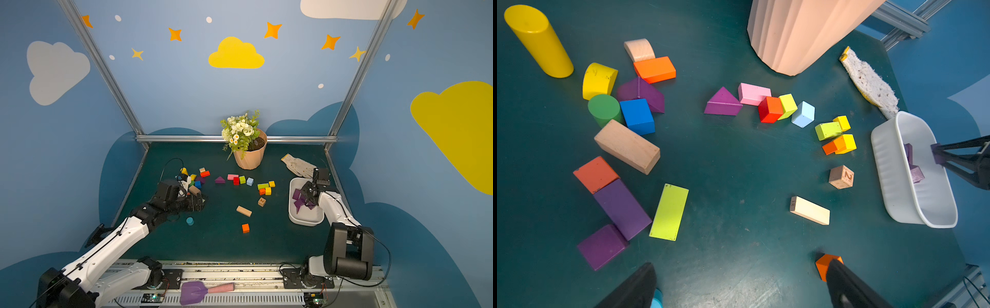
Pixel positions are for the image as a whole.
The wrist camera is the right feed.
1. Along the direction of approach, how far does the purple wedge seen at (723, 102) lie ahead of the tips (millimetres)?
208 millimetres.
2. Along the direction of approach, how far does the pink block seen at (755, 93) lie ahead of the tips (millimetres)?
260 millimetres.
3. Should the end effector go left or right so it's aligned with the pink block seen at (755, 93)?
Right.
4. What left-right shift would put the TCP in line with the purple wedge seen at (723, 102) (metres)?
0.024 metres left.
